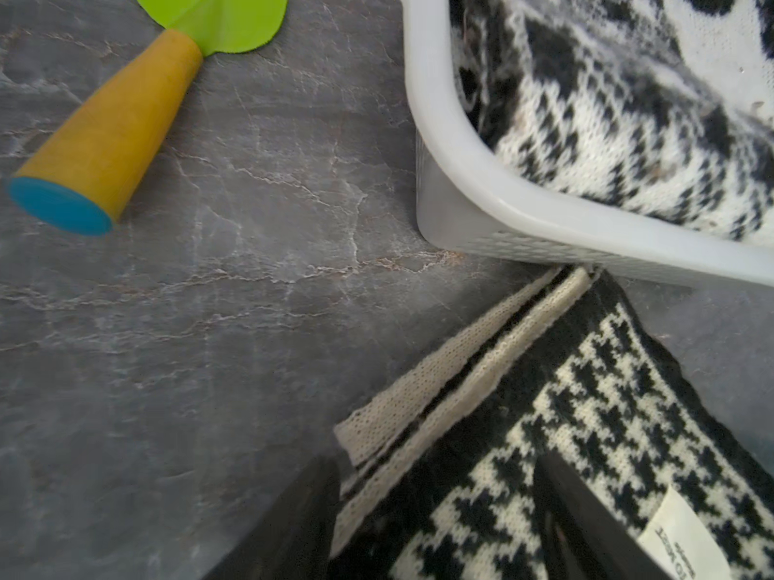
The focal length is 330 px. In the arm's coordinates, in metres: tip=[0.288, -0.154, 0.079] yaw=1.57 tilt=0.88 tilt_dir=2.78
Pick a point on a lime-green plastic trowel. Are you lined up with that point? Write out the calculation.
Lime-green plastic trowel: pixel (74, 184)
Where the gripper would land if lowered straight down: (391, 453)
Error right in the picture: about -0.111 m
Error up in the picture: about 0.078 m
Picture right, in the arm's axes = (cos(yaw), sin(yaw)) = (cos(1.57), sin(1.57)) = (0.001, 1.000)
Picture up, in the arm's axes = (-sin(yaw), cos(yaw)) = (-1.000, 0.001)
Move = error right * picture right + error up * picture up = -0.111 * (0.001, 1.000) + 0.078 * (-1.000, 0.001) = (-0.078, -0.111) m
New position = tip + move = (0.288, -0.154) + (-0.078, -0.111) = (0.210, -0.265) m
Length of the move = sqrt((-0.078)^2 + (-0.111)^2) = 0.136 m
Lined up (within 0.02 m)? 0.136 >= 0.02, so no
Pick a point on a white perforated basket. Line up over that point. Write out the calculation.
White perforated basket: pixel (531, 212)
Where the gripper would land if lowered straight down: (391, 453)
Error right in the picture: about 0.011 m
Error up in the picture: about 0.060 m
Picture right, in the arm's axes = (cos(yaw), sin(yaw)) = (cos(1.57), sin(1.57)) = (0.001, 1.000)
Picture up, in the arm's axes = (-sin(yaw), cos(yaw)) = (-1.000, 0.001)
Move = error right * picture right + error up * picture up = 0.011 * (0.001, 1.000) + 0.060 * (-1.000, 0.001) = (-0.060, 0.011) m
New position = tip + move = (0.288, -0.154) + (-0.060, 0.011) = (0.228, -0.143) m
Length of the move = sqrt((-0.060)^2 + 0.011^2) = 0.061 m
Lined up already (within 0.02 m)? 0.061 >= 0.02, so no
